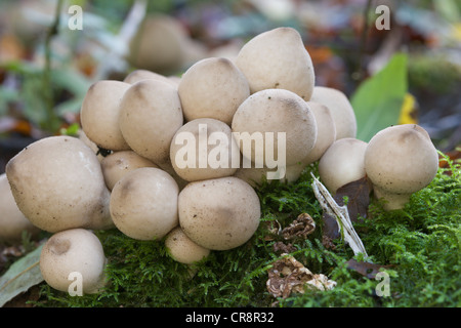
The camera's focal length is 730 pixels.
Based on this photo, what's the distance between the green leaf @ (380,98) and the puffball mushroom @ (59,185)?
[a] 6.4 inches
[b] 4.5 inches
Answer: a
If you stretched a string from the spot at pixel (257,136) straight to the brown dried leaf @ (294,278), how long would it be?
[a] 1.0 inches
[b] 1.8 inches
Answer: b
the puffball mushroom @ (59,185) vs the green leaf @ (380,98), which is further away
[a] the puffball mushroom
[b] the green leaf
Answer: b
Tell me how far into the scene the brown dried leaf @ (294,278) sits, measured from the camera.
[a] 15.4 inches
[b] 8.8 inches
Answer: b
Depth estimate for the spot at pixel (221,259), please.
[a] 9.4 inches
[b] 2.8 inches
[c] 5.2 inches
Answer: a
